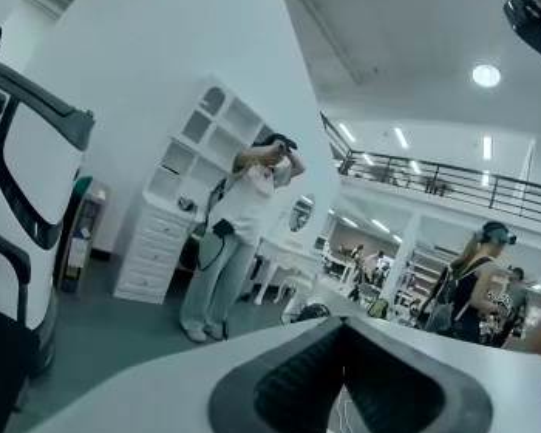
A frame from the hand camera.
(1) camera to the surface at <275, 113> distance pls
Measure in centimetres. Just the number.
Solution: 257.1
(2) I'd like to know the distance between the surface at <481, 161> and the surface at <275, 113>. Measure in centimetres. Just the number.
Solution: 639.4
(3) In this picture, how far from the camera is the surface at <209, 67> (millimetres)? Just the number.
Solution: 1999
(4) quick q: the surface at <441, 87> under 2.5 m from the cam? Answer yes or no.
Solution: No
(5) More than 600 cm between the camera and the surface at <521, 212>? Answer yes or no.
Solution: No
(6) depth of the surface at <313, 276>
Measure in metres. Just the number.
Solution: 3.184
